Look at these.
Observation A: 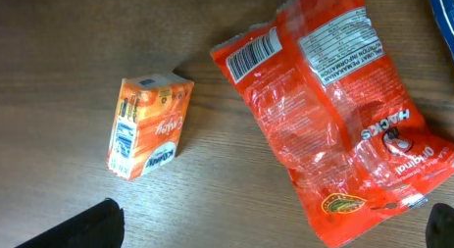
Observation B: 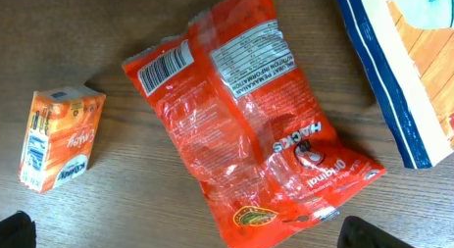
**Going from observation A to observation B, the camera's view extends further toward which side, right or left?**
right

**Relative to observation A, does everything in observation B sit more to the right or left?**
left

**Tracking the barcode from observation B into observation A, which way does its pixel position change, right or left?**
right

